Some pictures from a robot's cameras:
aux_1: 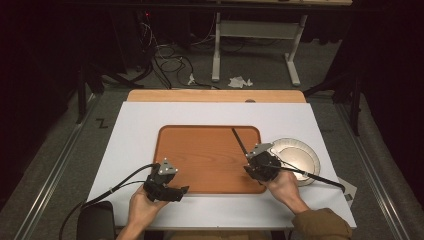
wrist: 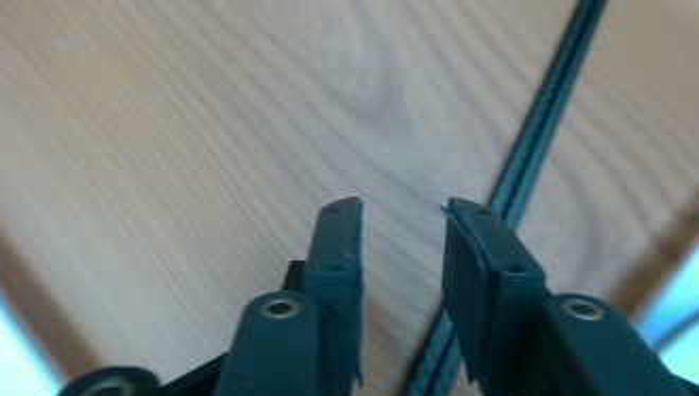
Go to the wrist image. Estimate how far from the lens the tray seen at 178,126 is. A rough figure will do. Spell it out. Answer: Fifteen centimetres.
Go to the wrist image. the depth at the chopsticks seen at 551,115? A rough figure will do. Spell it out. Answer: Sixteen centimetres.
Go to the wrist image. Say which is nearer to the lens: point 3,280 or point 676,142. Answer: Point 3,280.
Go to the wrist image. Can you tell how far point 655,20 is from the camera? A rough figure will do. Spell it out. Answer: Eighteen centimetres.
